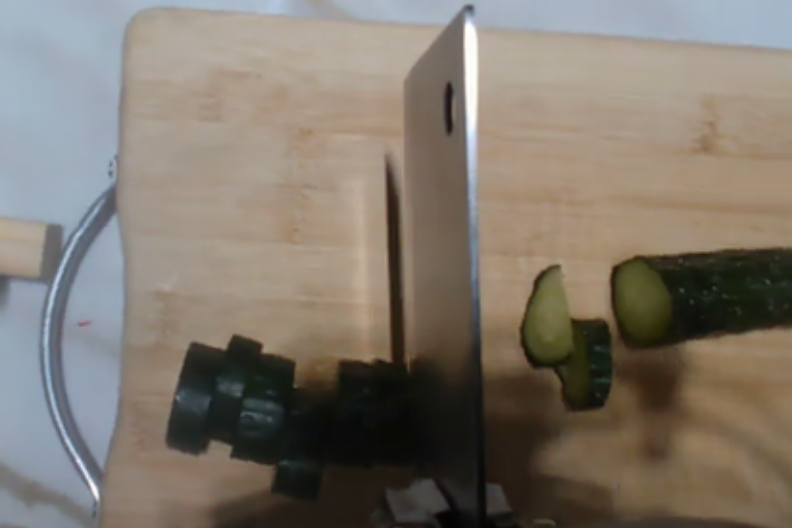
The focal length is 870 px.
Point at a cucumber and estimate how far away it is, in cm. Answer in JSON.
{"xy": [733, 290], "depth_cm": 27.9}
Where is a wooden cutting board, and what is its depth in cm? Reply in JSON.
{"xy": [666, 146], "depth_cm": 30.5}
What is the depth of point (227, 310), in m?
0.307
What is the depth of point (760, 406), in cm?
31.2
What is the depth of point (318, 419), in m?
0.278
